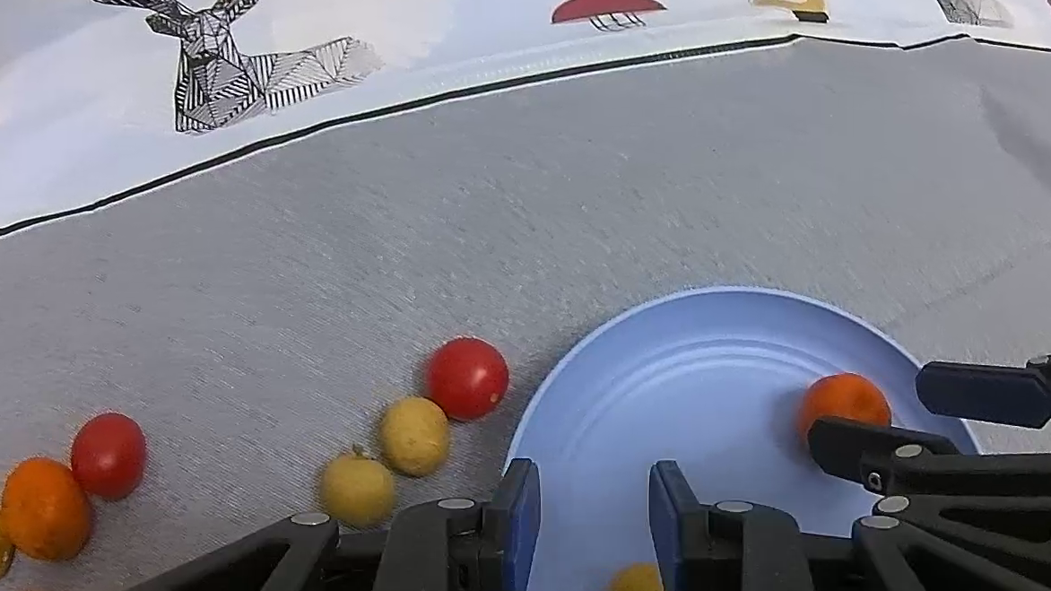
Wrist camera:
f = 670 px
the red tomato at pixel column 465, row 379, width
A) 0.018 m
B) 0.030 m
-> B
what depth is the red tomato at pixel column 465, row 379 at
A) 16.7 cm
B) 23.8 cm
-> B
